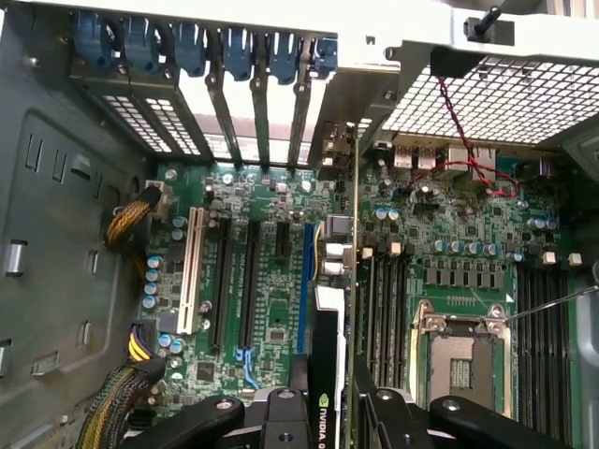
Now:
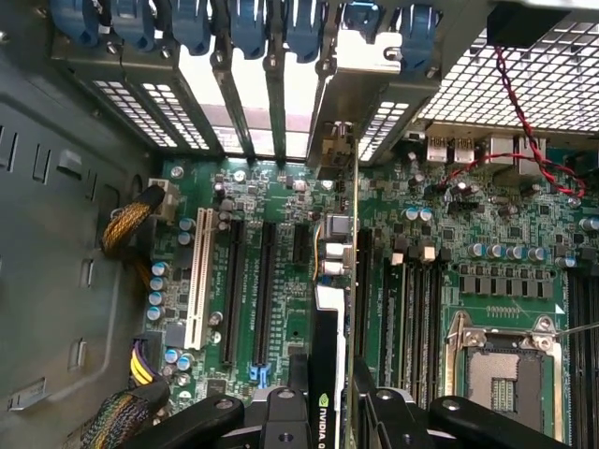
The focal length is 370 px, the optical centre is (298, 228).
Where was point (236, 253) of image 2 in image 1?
[224, 248]
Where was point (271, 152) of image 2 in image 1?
[256, 158]
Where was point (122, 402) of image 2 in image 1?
[125, 373]
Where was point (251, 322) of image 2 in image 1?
[237, 310]
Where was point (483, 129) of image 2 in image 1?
[442, 140]
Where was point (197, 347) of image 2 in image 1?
[189, 332]
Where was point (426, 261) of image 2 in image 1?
[393, 255]
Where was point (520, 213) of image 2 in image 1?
[476, 214]
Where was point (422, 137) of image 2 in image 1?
[389, 146]
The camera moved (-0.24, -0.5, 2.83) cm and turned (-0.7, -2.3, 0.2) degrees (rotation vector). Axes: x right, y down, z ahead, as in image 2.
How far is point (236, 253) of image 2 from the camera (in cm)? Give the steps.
In image 1: (224, 248)
Lens distortion: small
Without the rotation = (224, 248) rotated by (0.7, 2.3, -0.2) degrees = (239, 244)
Shift in y = 244 − 253 = -9 px, too small to triangulate
Estimated depth ≈ 23.7 cm
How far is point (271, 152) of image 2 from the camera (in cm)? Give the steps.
In image 1: (256, 158)
Lens distortion: small
Without the rotation = (256, 158) rotated by (0.7, 2.3, -0.2) degrees = (271, 154)
Shift in y = 154 − 152 = 2 px, too small to triangulate
Estimated depth ≈ 23.5 cm
